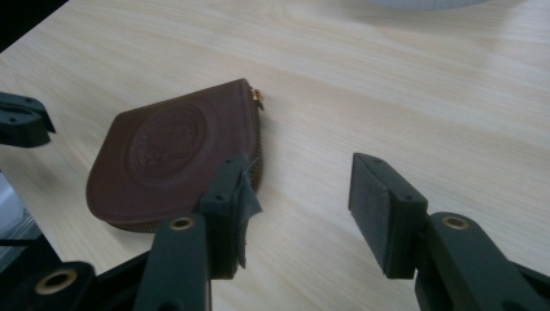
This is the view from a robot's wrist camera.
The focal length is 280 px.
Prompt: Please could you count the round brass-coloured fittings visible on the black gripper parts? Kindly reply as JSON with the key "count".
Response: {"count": 3}

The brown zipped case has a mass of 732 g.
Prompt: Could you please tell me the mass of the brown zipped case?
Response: 732 g

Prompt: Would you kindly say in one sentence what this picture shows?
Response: The picture shows a black gripper over a pale wooden table with a dark brown zipped case on it.

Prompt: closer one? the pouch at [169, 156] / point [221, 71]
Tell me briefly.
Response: the pouch at [169, 156]

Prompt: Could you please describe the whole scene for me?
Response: A dark brown zipped case with rounded corners and a round embossed design lies on a pale wood-grain table. Black gripper fingers reach in from the bottom of the view, one of them partly in front of the case. Part of a pale grey object shows at the top edge, and another dark gripper-like part comes in from the left.

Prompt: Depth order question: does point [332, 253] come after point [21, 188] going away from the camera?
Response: No.

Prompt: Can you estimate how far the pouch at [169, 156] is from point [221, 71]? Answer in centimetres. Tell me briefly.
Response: Roughly 10.0 cm.

